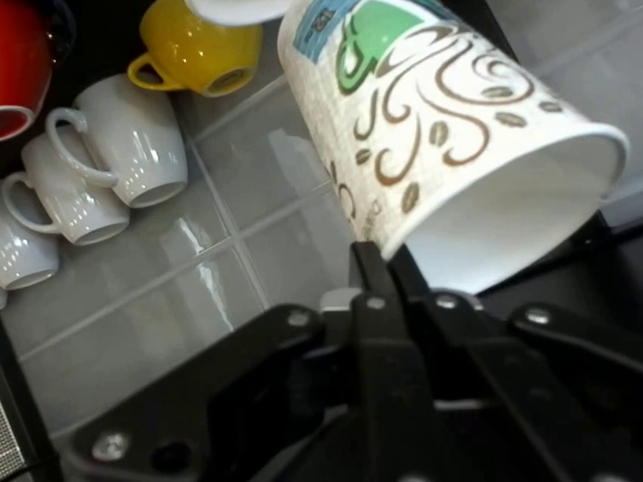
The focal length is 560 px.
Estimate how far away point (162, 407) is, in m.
0.093
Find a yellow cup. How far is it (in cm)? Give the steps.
Position in the image: (202, 55)
Edges: (140, 31), (257, 64)
Apparent span = sqrt((257 - 140)**2 + (64 - 31)**2) = 122 px
Actual span ~ 8.9 cm
Depth = focal length * actual span / apparent span = 560 * 8.9 / 122 = 40.9 cm
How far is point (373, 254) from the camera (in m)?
0.155
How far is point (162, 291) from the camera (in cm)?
57.2
